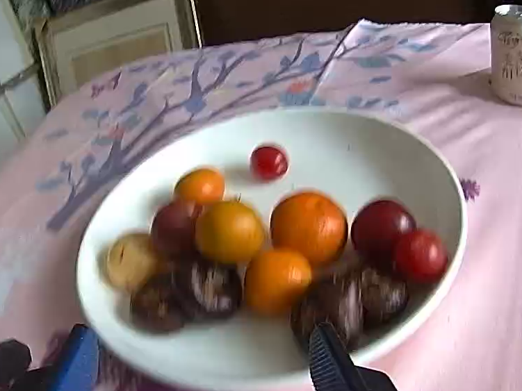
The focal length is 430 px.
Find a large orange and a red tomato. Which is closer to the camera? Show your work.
Large orange: at (308, 221), depth ~ 23.2 cm
Red tomato: at (420, 253), depth ~ 19.1 cm
Compare the depths: 19.1 < 23.2
Closer to the camera: red tomato
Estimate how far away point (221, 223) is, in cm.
22.2
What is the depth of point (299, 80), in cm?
47.5
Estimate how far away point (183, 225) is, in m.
0.25
